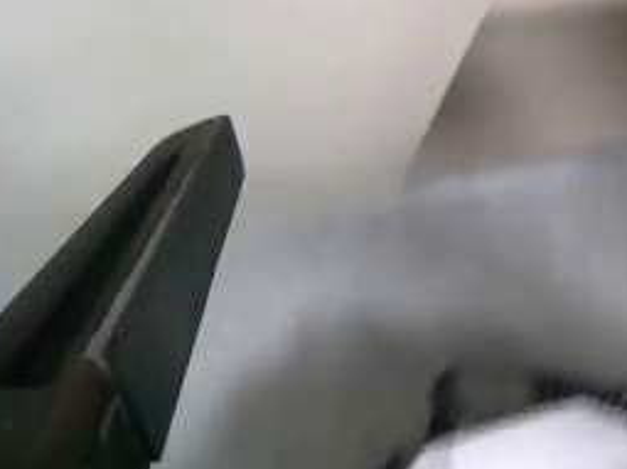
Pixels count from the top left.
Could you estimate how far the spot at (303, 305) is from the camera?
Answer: 34.8 inches.
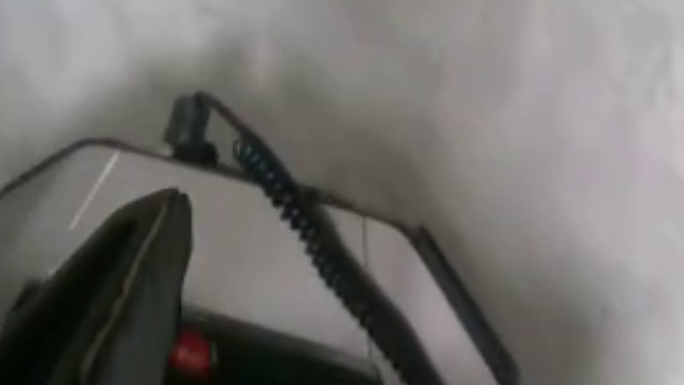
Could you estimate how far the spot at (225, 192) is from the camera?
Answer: 23.0 inches.
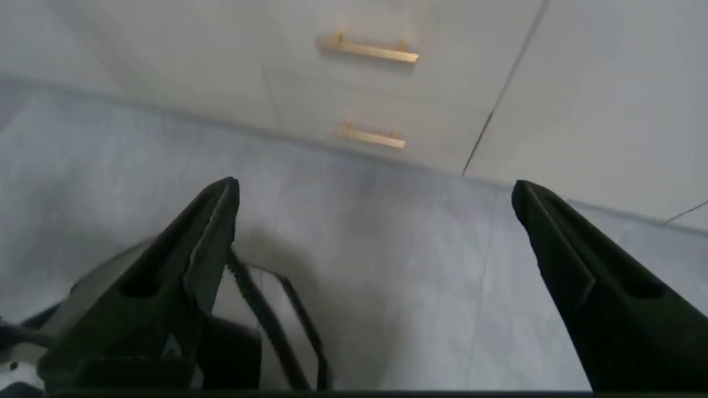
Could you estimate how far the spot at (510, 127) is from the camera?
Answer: 23.9 inches.
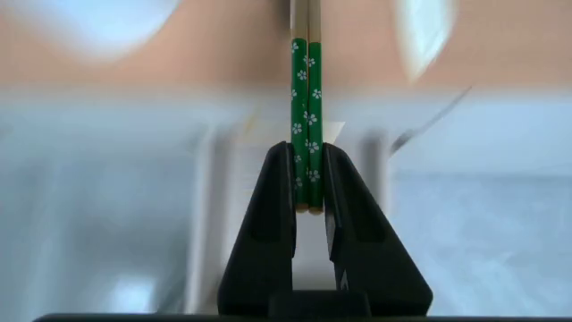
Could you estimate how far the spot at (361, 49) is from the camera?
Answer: 11.5 inches.
